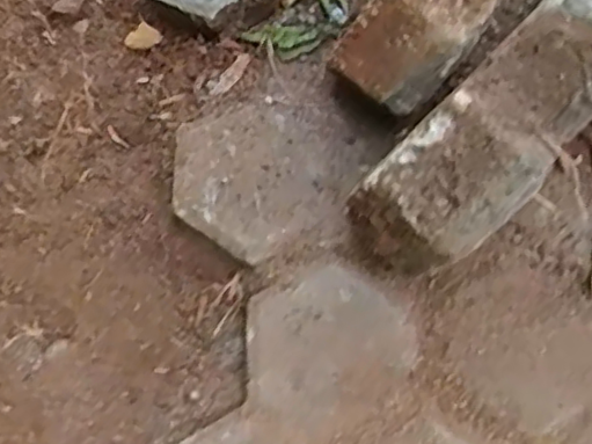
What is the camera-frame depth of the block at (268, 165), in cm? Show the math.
Opposite edges: (179, 219), (323, 75)
Actual size across the line of sight ≈ 12.8 cm
Size in the image = √((323 - 179)² + (219 - 75)²) = 204 px
Focal length ≈ 720 px
Distance = focal length × actual size / size in the image = 720 × 12.8 / 204 = 45.2 cm
